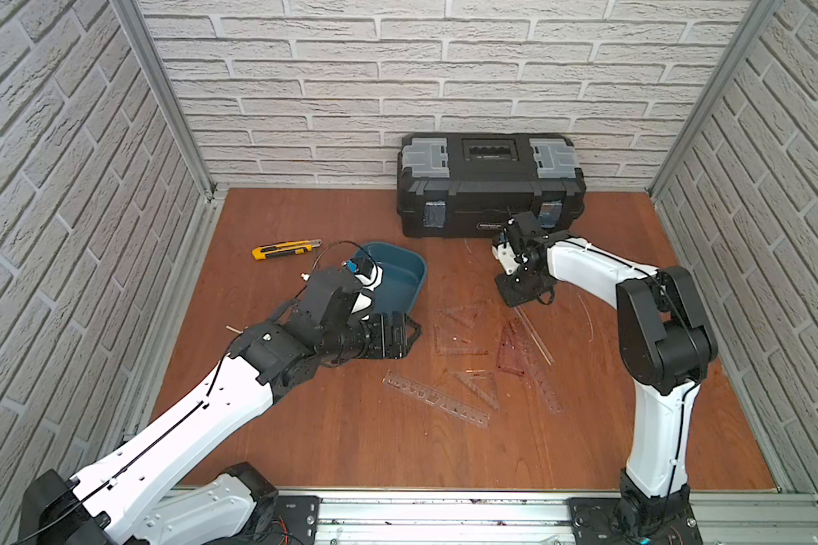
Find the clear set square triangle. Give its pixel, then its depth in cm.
(446, 342), 95.4 cm
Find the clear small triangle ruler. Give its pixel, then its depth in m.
(482, 384), 0.903 m
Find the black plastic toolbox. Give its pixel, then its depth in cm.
(516, 185), 99.9 cm
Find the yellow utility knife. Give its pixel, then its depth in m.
(281, 248), 1.097 m
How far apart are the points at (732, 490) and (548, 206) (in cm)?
59.5
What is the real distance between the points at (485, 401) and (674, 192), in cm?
75.1
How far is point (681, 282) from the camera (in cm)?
56.8
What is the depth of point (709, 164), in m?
1.066
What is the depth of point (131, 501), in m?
0.408
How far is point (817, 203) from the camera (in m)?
0.777
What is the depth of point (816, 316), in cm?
77.5
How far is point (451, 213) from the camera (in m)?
1.031
